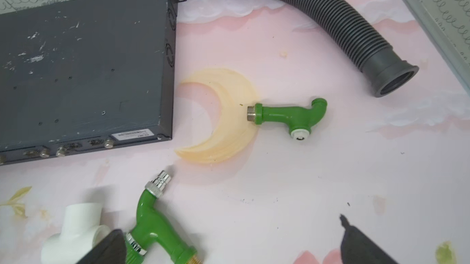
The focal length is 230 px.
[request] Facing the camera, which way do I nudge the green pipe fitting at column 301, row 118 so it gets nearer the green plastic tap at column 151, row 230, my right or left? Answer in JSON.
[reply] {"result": "right"}
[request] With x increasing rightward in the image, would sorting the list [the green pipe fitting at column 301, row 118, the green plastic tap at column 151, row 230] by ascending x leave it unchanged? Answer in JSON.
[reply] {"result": "no"}
